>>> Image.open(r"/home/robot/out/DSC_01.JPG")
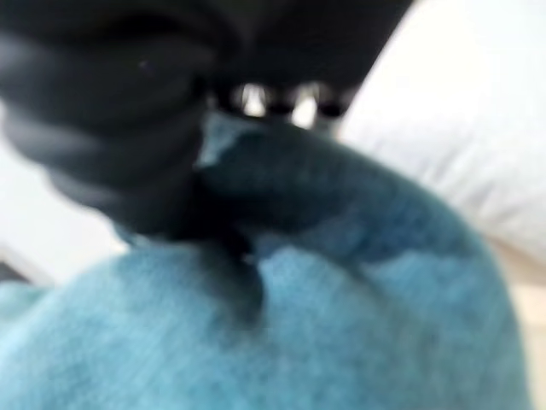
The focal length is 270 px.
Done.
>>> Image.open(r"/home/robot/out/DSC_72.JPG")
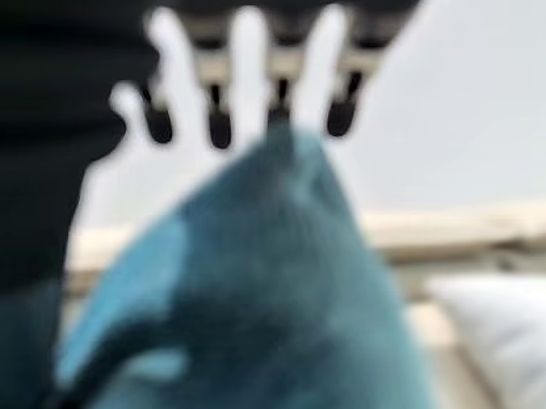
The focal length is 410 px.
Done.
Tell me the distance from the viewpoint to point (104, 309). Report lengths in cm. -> 8.5 centimeters
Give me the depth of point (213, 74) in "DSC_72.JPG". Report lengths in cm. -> 12.5 centimeters
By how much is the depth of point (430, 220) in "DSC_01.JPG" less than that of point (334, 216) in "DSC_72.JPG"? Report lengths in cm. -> 2.6 centimeters
